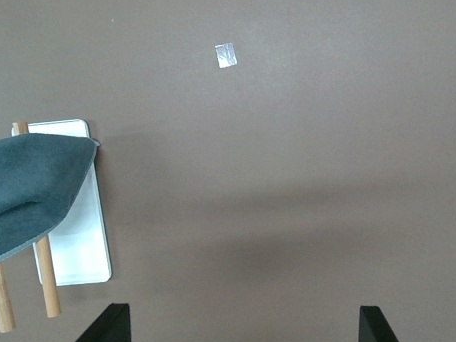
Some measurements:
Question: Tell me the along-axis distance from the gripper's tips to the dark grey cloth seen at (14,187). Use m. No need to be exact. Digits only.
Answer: 0.26

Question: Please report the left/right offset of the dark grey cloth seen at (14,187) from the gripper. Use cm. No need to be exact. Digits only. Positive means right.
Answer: -27

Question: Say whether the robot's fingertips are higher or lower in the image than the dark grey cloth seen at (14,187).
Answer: lower

